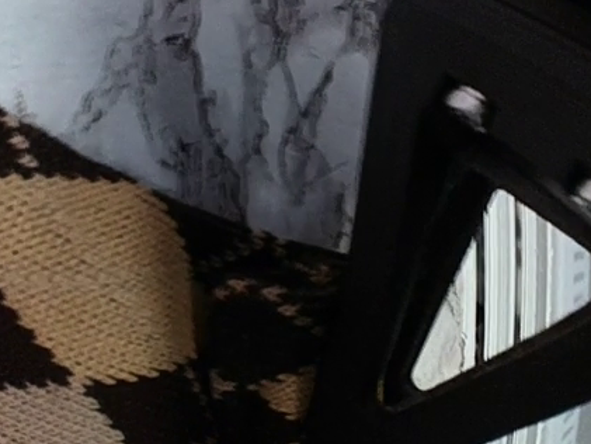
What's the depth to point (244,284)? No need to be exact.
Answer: 8 centimeters
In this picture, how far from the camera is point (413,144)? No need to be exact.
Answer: 6 centimeters
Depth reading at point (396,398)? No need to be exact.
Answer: 8 centimeters
